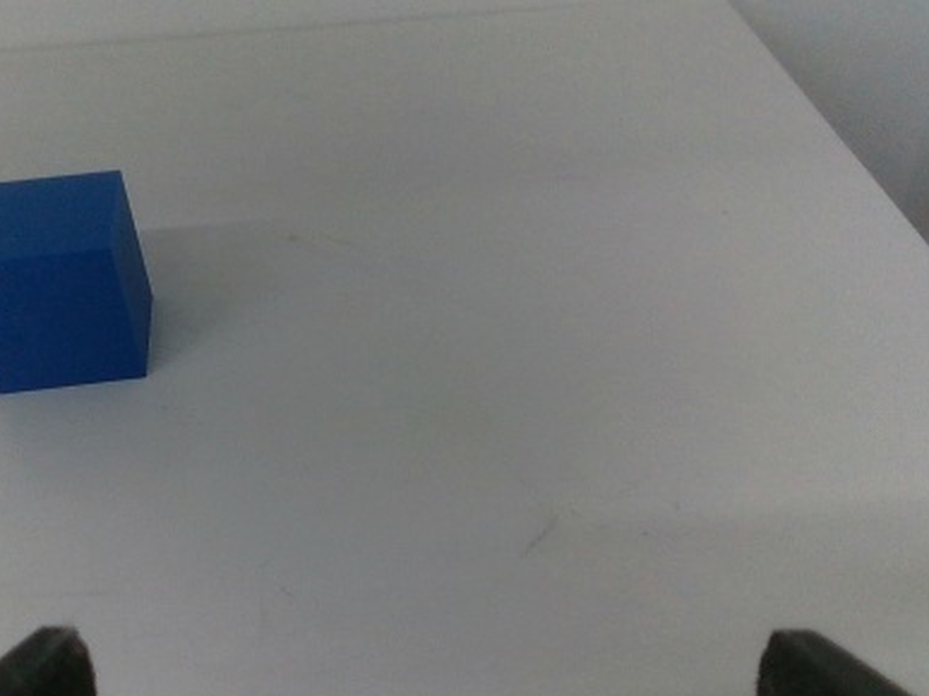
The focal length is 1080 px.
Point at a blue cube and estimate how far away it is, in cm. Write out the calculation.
Pixel: (42, 265)
Edges: (35, 181), (59, 386)
Size in pixels = sqrt((59 - 35)^2 + (386 - 181)^2) = 206 px
Actual size ≈ 7.0 cm
Depth = focal length * actual size / size in pixels = 1080 * 7.0 / 206 = 36.7 cm
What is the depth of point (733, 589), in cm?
28.6
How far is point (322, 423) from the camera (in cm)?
34.7
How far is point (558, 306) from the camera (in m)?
0.39
